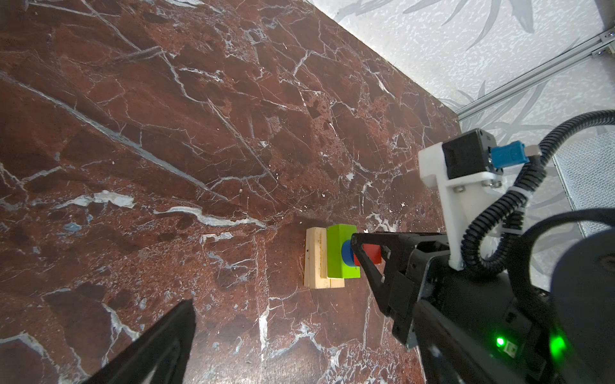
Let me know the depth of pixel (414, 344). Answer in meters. 0.152
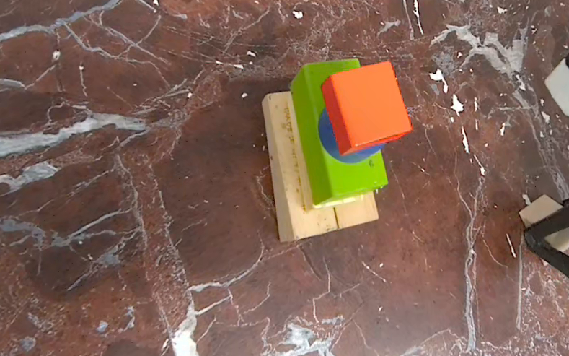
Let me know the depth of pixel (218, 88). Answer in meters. 0.293
